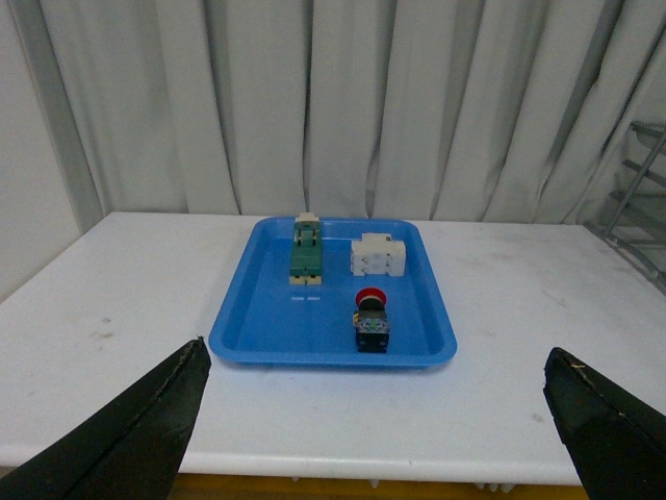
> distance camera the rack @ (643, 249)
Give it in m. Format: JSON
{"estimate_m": 0.643}
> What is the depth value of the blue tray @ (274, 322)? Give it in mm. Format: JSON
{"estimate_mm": 508}
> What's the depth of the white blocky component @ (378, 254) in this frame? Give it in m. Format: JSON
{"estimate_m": 0.581}
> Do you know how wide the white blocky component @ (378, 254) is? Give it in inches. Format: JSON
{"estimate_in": 2.9}
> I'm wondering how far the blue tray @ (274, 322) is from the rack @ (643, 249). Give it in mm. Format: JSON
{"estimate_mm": 581}
